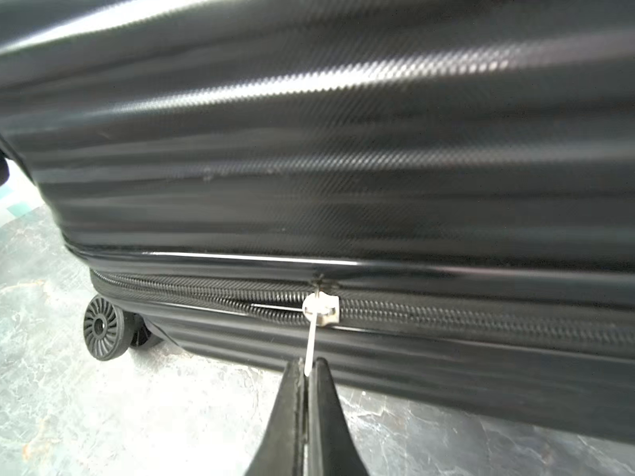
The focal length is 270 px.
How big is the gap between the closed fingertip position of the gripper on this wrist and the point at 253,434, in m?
0.129

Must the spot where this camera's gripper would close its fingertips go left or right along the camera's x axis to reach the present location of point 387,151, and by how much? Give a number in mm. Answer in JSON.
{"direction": "right", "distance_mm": 20}

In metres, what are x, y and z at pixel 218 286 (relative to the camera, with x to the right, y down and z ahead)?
(-0.044, 0.020, 0.116)

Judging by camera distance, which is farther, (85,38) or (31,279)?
(31,279)

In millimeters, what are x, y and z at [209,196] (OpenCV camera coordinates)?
(-35, -13, 85)

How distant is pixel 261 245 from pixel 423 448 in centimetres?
16.1

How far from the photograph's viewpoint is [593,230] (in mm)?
65

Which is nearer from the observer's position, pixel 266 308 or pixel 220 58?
pixel 220 58

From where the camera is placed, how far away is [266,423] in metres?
0.192

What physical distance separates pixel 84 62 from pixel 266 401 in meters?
0.209

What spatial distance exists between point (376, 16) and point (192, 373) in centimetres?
25.8

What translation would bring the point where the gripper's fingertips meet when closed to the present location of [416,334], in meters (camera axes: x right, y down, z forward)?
(0.041, -0.014, 0.007)

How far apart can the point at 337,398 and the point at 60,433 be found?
0.274 m

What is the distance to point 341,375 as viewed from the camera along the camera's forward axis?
0.145 meters

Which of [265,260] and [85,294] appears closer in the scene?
[265,260]

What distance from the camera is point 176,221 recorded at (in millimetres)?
100

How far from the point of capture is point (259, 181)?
0.077m

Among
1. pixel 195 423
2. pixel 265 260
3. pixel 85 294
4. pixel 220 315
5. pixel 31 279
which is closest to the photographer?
pixel 265 260

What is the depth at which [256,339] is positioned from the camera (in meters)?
0.145

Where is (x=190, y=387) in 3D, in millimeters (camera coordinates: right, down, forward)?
(-105, 114, 218)

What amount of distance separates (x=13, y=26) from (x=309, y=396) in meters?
0.123

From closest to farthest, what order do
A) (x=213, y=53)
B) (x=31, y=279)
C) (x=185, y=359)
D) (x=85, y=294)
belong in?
(x=213, y=53)
(x=185, y=359)
(x=85, y=294)
(x=31, y=279)

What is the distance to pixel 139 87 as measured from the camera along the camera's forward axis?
68mm

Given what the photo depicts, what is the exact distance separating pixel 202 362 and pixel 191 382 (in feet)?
0.052

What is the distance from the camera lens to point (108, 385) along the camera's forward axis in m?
0.231

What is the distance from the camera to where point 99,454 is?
0.196 metres

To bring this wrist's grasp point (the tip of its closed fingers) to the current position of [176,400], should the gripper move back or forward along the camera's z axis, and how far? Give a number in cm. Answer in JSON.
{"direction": "forward", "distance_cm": 11.7}
